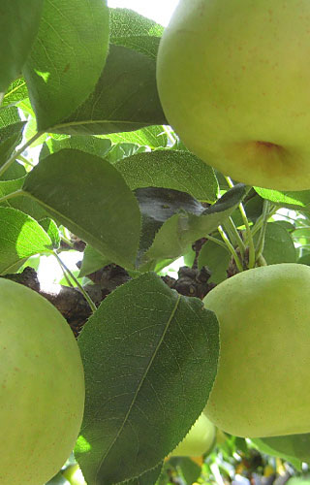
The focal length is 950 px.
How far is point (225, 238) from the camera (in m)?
0.62
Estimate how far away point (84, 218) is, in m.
0.47
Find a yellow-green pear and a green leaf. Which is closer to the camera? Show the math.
Yellow-green pear: pixel (198, 438), depth ≈ 80.4 cm
Green leaf: pixel (88, 202), depth ≈ 46.9 cm
Compare the depths: 46.9 < 80.4
Closer to the camera: green leaf
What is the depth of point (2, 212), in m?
0.53
